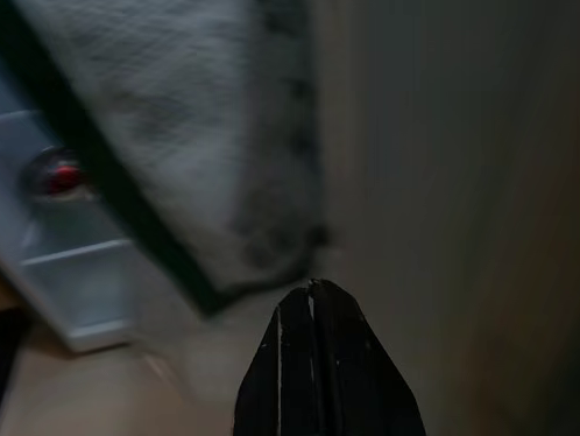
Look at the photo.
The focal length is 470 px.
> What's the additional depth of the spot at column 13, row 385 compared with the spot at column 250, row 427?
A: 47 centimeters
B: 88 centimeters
B
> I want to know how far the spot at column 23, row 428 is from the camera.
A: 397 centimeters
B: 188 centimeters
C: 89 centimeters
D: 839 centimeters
C
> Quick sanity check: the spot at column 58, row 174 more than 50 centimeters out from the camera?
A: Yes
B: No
A
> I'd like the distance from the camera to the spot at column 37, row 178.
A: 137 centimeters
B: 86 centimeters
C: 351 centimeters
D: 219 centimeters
B
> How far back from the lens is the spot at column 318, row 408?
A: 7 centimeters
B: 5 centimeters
A
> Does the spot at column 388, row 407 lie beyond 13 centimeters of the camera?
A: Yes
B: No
B
